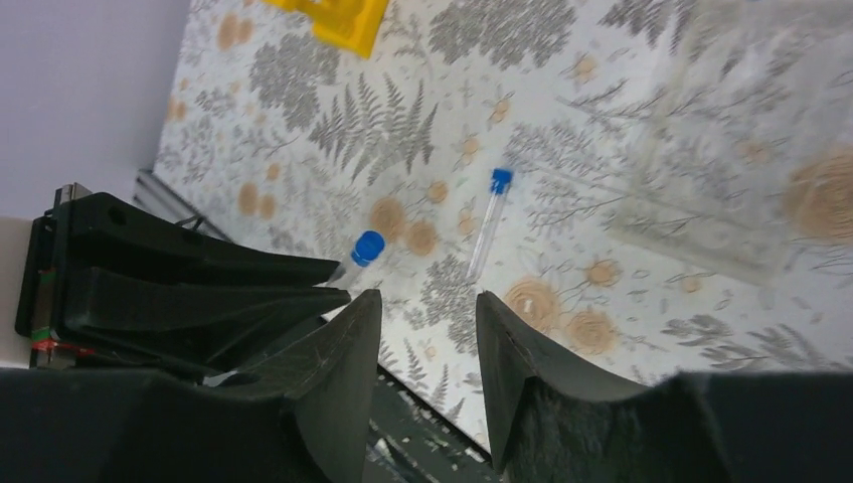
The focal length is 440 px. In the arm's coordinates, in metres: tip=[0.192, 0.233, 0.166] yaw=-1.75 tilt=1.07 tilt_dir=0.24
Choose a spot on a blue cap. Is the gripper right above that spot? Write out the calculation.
Blue cap: pixel (368, 249)
Going straight down, the gripper lands at: (582, 284)
Error right in the picture ≈ -0.062 m
Error up in the picture ≈ 0.020 m
Picture right, in the arm's axes = (cos(yaw), sin(yaw)) = (cos(-1.75), sin(-1.75)) = (-0.178, -0.984)
Picture up, in the arm's axes = (-sin(yaw), cos(yaw)) = (0.984, -0.178)
Move = error right · picture right + error up · picture up = -0.062 · (-0.178, -0.984) + 0.020 · (0.984, -0.178) = (0.031, 0.057) m
Target = tip + move = (0.192, 0.233) + (0.031, 0.057) = (0.223, 0.290) m
Length of the move = √(0.031² + 0.057²) = 0.065 m
Lined up (within 0.02 m)? 0.065 ≥ 0.02, so no
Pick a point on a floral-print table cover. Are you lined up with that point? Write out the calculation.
Floral-print table cover: pixel (327, 145)
Going straight down, the gripper lands at: (582, 284)
Error right in the picture ≈ -0.240 m
Error up in the picture ≈ 0.131 m
Picture right, in the arm's axes = (cos(yaw), sin(yaw)) = (cos(-1.75), sin(-1.75)) = (-0.178, -0.984)
Picture up, in the arm's axes = (-sin(yaw), cos(yaw)) = (0.984, -0.178)
Move = error right · picture right + error up · picture up = -0.240 · (-0.178, -0.984) + 0.131 · (0.984, -0.178) = (0.172, 0.213) m
Target = tip + move = (0.192, 0.233) + (0.172, 0.213) = (0.364, 0.446) m
Length of the move = √(0.172² + 0.213²) = 0.274 m
Lined up (within 0.02 m)? 0.274 ≥ 0.02, so no
